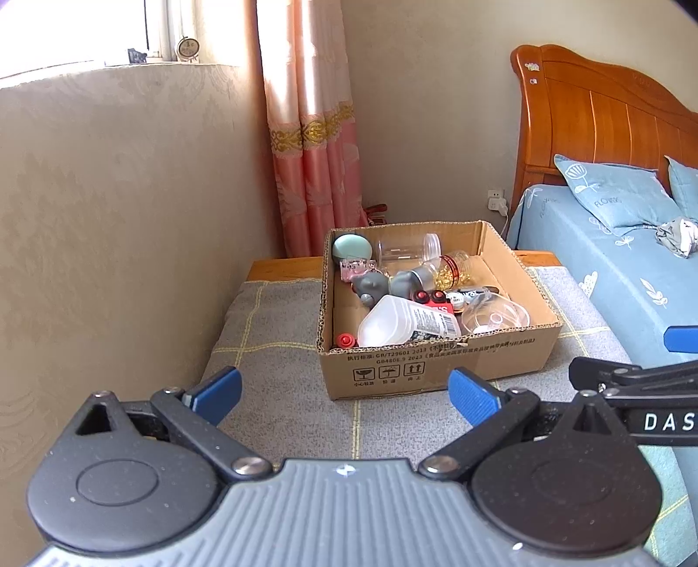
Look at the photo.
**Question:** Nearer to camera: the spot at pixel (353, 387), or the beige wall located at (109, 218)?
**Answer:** The beige wall located at (109, 218)

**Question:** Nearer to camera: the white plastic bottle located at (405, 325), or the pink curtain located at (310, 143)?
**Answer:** The white plastic bottle

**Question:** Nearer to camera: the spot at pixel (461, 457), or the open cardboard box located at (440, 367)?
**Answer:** The spot at pixel (461, 457)

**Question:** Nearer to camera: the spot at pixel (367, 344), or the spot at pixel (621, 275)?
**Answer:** The spot at pixel (367, 344)

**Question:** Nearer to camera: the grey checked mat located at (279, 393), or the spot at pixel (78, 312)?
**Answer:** The spot at pixel (78, 312)

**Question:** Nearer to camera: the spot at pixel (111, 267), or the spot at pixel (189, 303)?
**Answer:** The spot at pixel (111, 267)

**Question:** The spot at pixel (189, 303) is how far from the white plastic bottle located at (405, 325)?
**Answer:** 10.5 inches

